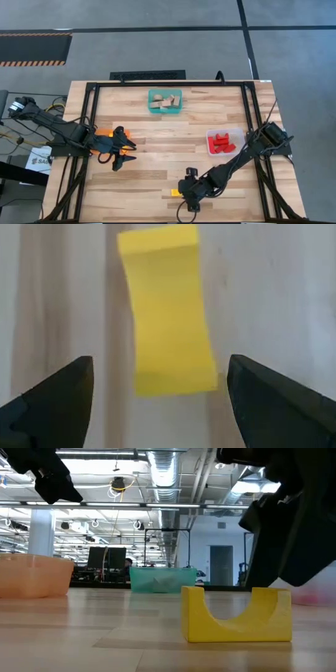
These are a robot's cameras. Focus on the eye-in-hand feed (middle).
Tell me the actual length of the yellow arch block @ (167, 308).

~6.2cm

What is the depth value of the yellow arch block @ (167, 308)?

~12.6cm

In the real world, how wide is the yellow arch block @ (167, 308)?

~2.8cm

